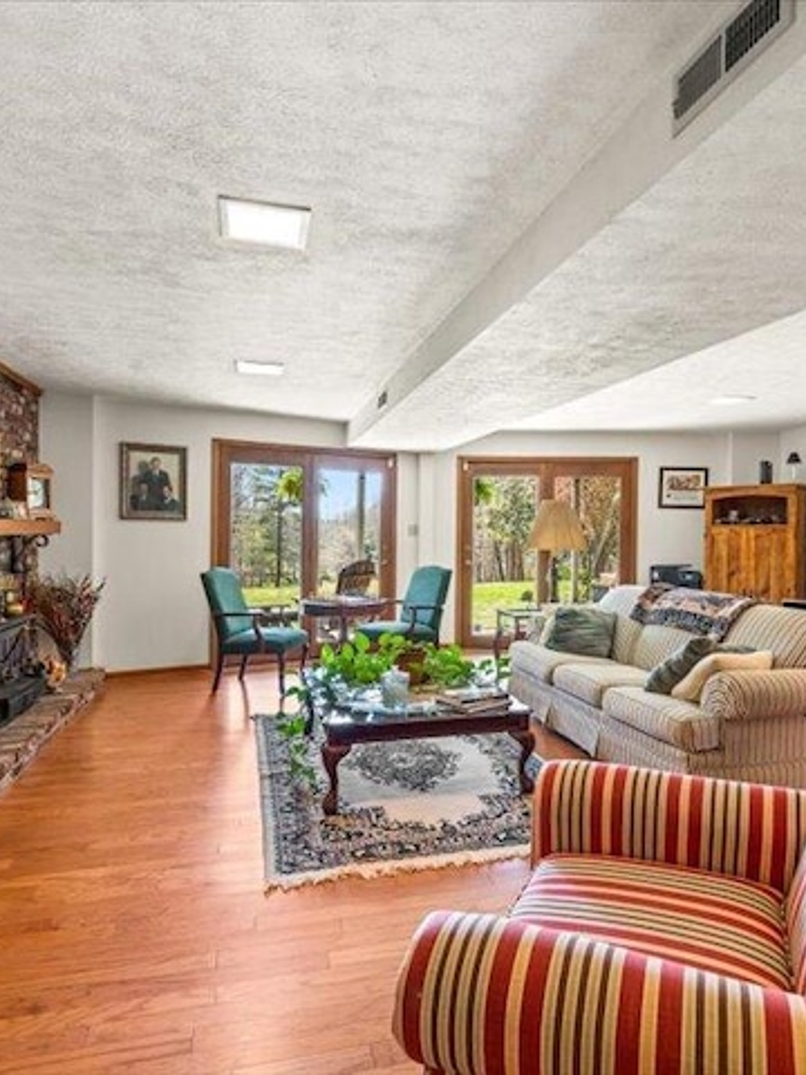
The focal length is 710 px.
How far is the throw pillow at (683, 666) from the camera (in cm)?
345.3
